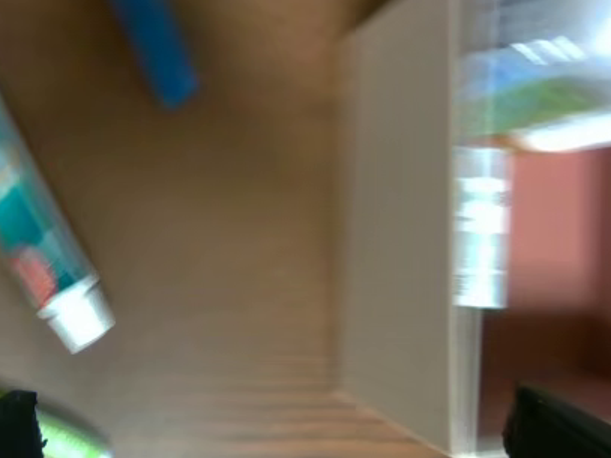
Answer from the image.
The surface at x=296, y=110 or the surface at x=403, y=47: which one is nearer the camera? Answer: the surface at x=403, y=47
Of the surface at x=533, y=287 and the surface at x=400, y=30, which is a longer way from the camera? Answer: the surface at x=533, y=287
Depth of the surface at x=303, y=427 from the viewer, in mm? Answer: about 250 mm
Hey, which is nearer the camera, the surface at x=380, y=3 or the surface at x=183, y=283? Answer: the surface at x=183, y=283
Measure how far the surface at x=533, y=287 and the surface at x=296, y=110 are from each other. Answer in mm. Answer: about 190 mm
